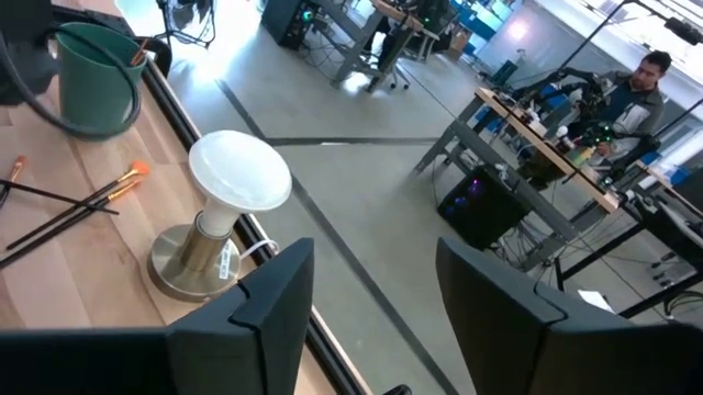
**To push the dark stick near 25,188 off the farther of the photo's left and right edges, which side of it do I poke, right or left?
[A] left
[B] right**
A

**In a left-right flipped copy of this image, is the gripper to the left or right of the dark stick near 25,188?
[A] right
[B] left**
B

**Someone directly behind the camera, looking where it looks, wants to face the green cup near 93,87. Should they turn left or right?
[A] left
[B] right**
A

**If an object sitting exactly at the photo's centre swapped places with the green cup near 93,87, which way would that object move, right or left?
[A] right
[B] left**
B

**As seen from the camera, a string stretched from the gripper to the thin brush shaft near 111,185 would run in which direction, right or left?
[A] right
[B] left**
B

